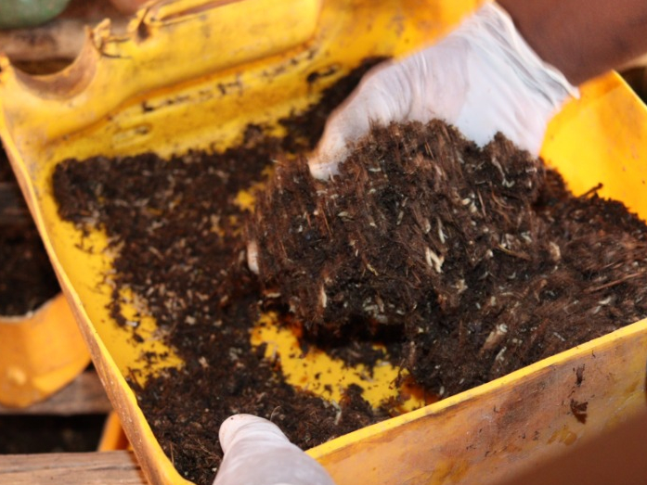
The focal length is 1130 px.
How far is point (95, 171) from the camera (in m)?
0.674
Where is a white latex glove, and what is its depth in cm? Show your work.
Location: (456, 89)
Edges: (327, 121), (553, 67)
Span in pixels = √((553 - 327)² + (121 - 67)²) = 232 px
True span ≈ 12.5 cm
Depth = focal length × true span / span in pixels = 1130 × 12.5 / 232 = 60.9 cm
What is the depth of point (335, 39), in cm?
75.0
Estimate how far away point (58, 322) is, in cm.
71.1
